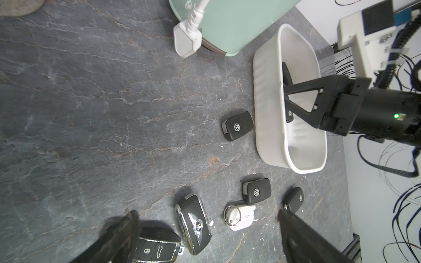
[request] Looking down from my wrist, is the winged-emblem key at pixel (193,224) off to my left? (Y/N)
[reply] Y
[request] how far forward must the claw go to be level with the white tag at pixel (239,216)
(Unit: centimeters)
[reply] 8.2 centimeters
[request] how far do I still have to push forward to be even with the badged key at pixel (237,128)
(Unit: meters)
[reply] 0.149 meters
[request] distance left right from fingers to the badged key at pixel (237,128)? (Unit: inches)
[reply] 1.8 inches to the right
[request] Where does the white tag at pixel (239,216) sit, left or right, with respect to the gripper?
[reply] right
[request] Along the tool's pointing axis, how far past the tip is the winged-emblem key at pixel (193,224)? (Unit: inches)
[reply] 1.8 inches
